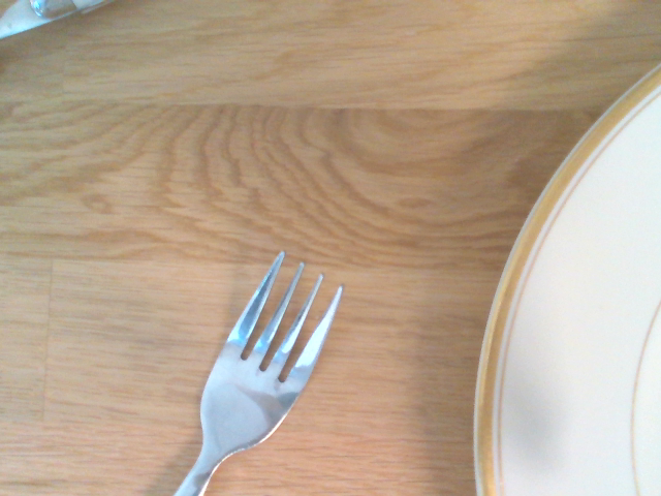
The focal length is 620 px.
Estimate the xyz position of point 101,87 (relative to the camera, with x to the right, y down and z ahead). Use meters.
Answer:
(-0.073, -0.049, 0.199)

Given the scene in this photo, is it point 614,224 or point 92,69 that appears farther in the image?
point 92,69

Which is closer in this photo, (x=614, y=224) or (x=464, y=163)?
(x=614, y=224)

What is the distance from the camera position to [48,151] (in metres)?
0.199

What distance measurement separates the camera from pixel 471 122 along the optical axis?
19.1 centimetres

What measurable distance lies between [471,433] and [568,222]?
0.070 meters

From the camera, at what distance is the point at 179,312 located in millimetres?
195

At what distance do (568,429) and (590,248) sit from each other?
0.048m

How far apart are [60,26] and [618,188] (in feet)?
0.570

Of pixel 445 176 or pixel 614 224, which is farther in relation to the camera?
pixel 445 176

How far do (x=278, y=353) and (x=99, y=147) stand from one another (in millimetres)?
86

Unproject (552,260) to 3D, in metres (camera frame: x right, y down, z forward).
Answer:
(0.058, 0.005, 0.167)

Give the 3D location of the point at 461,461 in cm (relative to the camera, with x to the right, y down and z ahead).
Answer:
(3.9, 6.6, 18.9)

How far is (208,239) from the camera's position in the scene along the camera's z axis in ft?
0.642

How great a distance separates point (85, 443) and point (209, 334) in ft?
0.165

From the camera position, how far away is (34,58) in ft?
0.657

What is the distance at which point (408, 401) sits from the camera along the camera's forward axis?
190mm

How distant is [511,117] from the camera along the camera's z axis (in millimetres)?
190

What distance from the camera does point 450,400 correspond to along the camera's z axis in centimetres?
19.0

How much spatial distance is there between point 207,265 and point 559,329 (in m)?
0.104

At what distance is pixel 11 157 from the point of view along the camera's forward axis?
199 mm
